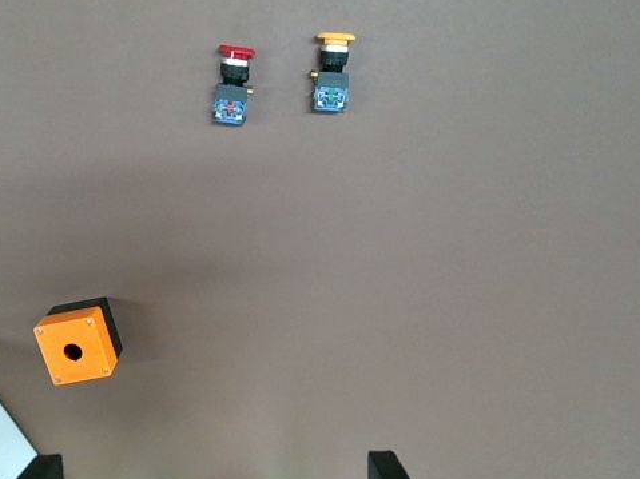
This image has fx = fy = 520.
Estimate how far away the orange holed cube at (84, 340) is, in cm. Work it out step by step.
Actual size ≈ 8.6 cm
Endpoints: (42, 353), (115, 331)
Apparent size = √((115 − 42)² + (353 − 331)²) = 76 px
Distance from the camera = focal length × actual size ÷ apparent size = 520 × 8.6 ÷ 76 = 58.8 cm
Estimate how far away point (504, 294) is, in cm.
64.0
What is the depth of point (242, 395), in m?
0.690
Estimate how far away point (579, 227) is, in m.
0.611
